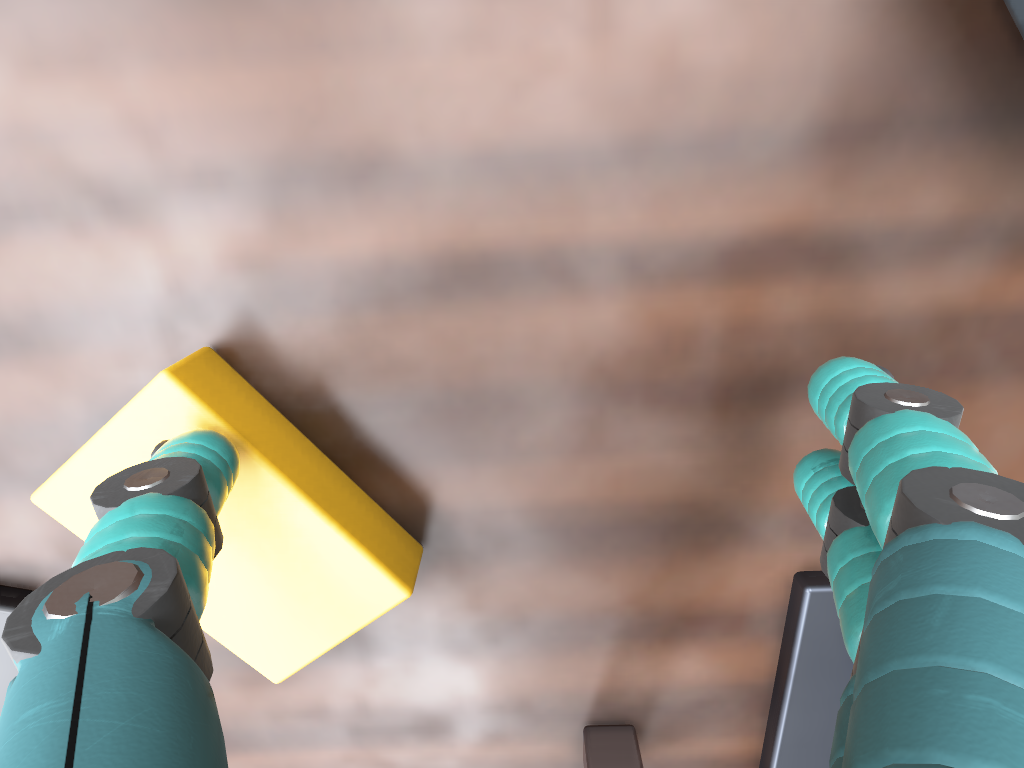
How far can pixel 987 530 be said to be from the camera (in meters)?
0.060

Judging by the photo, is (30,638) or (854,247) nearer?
(30,638)

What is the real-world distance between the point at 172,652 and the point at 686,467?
13.6 cm

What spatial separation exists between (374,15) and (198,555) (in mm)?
118

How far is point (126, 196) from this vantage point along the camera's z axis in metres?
0.137

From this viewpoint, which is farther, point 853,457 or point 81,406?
point 81,406

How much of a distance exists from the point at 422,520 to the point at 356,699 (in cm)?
8.7

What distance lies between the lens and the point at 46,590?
0.075m

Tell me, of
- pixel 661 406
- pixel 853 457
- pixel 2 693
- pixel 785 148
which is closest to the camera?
pixel 853 457

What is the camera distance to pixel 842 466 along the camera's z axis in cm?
10.3

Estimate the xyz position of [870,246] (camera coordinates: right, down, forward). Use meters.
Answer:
(0.092, -0.035, 0.139)

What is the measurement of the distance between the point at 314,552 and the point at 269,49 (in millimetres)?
127

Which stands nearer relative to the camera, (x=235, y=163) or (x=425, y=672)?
(x=235, y=163)

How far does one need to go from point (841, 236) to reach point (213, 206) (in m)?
0.160

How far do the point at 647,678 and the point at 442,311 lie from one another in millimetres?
153

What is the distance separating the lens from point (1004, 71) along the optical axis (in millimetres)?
124

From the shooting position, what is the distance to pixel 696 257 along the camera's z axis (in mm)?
141

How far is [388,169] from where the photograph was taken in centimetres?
13.4

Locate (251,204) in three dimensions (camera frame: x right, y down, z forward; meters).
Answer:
(-0.066, -0.046, 0.137)

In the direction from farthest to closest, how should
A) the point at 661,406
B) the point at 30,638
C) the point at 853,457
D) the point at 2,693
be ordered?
the point at 2,693 > the point at 661,406 > the point at 853,457 > the point at 30,638

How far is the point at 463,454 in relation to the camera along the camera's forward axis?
164 mm

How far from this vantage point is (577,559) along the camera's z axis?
178mm

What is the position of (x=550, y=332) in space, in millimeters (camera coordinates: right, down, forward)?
(11, -14, 149)
